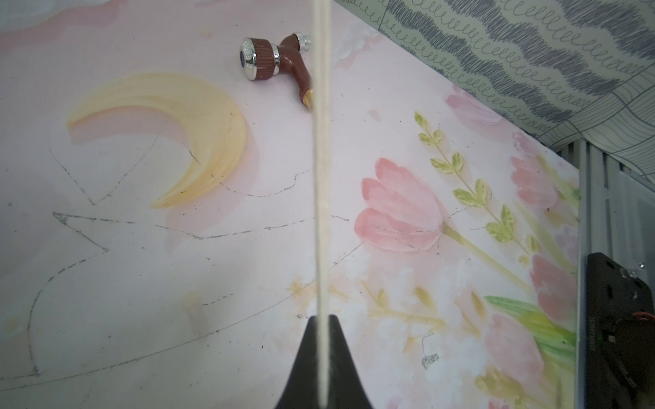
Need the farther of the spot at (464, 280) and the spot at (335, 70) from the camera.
spot at (335, 70)
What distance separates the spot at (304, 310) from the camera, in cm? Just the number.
18.7
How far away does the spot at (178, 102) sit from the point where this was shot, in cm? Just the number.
23.9
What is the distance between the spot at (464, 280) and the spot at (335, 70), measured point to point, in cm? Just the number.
28.7
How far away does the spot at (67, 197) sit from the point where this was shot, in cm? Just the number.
18.1
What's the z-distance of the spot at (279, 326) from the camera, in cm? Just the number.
17.9
